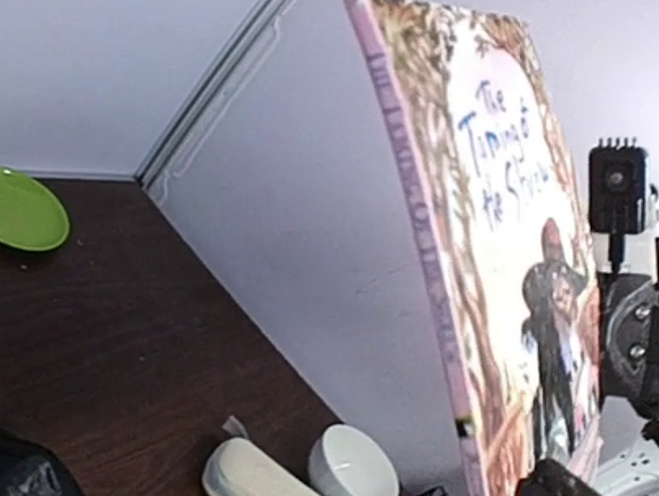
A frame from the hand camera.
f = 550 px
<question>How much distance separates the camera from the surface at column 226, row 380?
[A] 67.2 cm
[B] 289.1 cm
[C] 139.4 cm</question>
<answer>A</answer>
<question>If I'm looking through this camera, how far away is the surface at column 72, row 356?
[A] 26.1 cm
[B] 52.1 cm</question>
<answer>B</answer>
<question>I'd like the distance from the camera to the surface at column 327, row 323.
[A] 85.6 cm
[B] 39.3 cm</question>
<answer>A</answer>
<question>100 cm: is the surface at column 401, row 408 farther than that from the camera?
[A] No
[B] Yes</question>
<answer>A</answer>
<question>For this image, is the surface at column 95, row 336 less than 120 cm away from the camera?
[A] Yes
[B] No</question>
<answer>A</answer>
